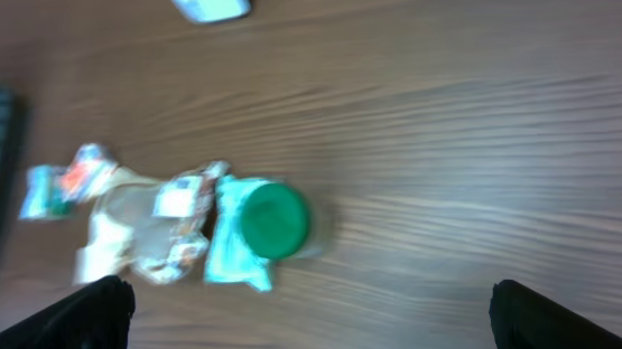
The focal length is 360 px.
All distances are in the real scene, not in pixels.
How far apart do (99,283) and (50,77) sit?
711 millimetres

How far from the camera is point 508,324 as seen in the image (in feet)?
0.29

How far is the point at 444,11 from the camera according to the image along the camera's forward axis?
0.38 meters

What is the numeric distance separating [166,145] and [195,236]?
15.5cm

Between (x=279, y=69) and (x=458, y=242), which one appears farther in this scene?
(x=279, y=69)

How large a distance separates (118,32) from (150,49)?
91 millimetres

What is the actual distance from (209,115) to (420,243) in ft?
1.01

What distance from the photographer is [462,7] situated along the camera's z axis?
1.214 ft

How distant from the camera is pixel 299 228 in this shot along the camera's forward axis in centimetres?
30.4

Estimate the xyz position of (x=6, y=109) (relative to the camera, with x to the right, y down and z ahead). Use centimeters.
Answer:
(-49.6, -10.7, 59.3)

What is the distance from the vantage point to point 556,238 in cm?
30.3

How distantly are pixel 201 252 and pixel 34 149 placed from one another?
15.70 inches

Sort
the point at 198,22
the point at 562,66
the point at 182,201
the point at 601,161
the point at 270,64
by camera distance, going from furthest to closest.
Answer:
the point at 198,22 → the point at 270,64 → the point at 182,201 → the point at 562,66 → the point at 601,161

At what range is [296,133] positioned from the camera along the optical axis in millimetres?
420

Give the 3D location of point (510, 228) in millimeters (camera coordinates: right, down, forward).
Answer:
(176, 48, 318)

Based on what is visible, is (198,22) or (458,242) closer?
(458,242)

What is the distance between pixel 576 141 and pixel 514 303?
296 millimetres

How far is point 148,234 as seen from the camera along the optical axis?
432 millimetres

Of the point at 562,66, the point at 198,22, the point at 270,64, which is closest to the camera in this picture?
the point at 562,66

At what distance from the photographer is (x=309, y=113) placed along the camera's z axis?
41.8 cm

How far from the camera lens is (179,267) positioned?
0.41 meters

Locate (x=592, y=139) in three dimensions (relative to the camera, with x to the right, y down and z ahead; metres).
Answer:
(0.242, -0.030, 0.305)
